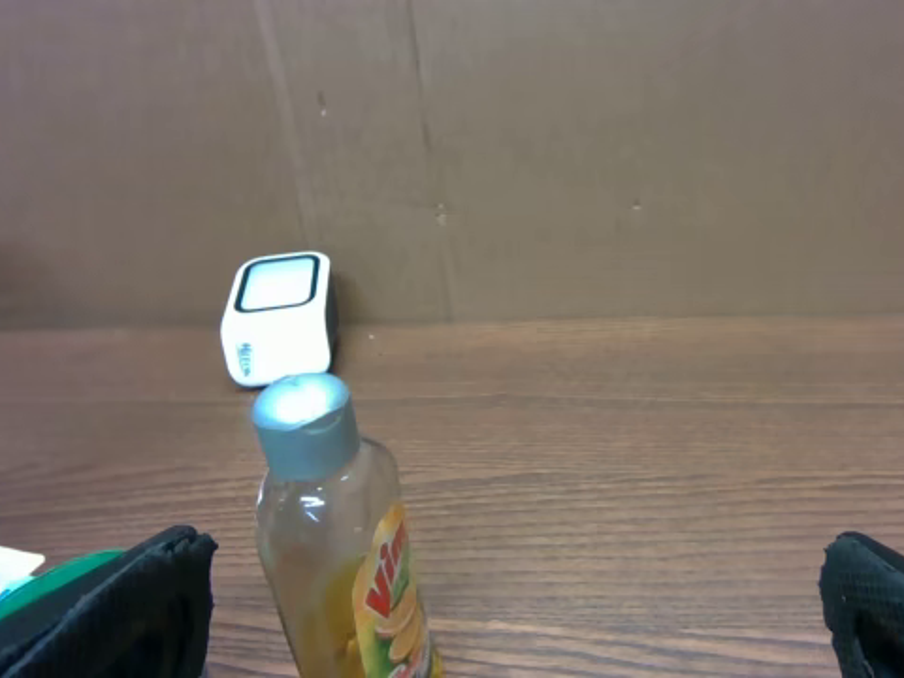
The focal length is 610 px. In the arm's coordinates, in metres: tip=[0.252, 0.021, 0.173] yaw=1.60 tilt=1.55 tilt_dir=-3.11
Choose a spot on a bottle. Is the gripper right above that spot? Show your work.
Bottle: pixel (334, 545)
Where the gripper would land: below the image
Error right in the image: about -0.072 m
Error up in the image: about 0.081 m
Image right, in the arm's axes = (cos(yaw), sin(yaw)) = (cos(1.60), sin(1.60)) = (-0.029, 1.000)
Image up, in the arm's axes = (-sin(yaw), cos(yaw)) = (-1.000, -0.029)
Move = error right * image right + error up * image up = -0.072 * (-0.029, 1.000) + 0.081 * (-1.000, -0.029) = (-0.079, -0.074) m
New position = tip + move = (0.252, 0.021) + (-0.079, -0.074) = (0.173, -0.053) m
Distance to move = sqrt((-0.079)^2 + (-0.074)^2) = 0.108 m
Lined up (within 0.02 m)? 0.108 >= 0.02, so no
